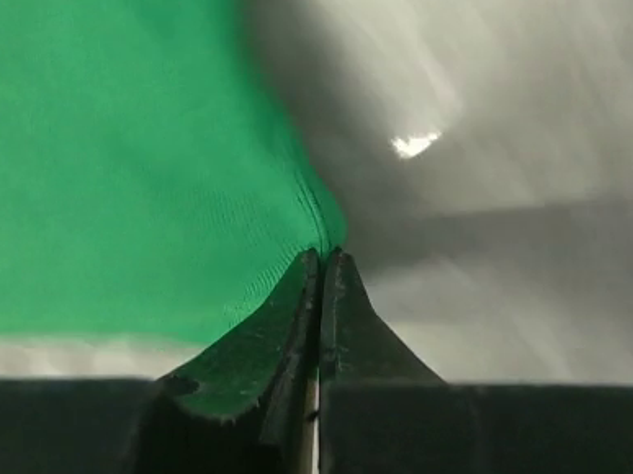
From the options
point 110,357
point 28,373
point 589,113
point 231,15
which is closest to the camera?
point 589,113

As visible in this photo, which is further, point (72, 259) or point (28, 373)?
point (28, 373)

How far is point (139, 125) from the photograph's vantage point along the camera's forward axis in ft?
0.62

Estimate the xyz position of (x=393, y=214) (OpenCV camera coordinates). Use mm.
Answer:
(20, -6, 165)

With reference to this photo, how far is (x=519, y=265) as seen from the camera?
0.15 metres

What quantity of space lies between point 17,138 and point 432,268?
0.463ft

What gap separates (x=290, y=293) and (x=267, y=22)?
79mm

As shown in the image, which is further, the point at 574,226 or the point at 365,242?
the point at 365,242

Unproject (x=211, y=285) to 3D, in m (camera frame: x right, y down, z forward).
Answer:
(-0.032, 0.015, 0.203)

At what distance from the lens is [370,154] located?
161 mm

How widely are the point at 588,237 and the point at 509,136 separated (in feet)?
0.09

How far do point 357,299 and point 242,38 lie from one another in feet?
0.28

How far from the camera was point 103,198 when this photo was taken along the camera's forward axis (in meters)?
0.21

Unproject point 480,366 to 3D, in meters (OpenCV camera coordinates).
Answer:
(0.043, 0.034, 0.171)

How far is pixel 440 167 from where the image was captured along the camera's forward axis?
0.15 m

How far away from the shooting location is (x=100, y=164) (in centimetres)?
20.1

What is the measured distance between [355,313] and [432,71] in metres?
0.07

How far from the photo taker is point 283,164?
0.565 feet

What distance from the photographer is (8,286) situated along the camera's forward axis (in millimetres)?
247

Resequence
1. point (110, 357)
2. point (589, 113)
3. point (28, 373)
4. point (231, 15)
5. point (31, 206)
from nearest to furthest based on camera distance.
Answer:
1. point (589, 113)
2. point (231, 15)
3. point (31, 206)
4. point (110, 357)
5. point (28, 373)

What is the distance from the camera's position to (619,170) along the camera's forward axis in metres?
0.13

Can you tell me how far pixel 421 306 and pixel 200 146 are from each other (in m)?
0.08

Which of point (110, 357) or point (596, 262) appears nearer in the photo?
point (596, 262)
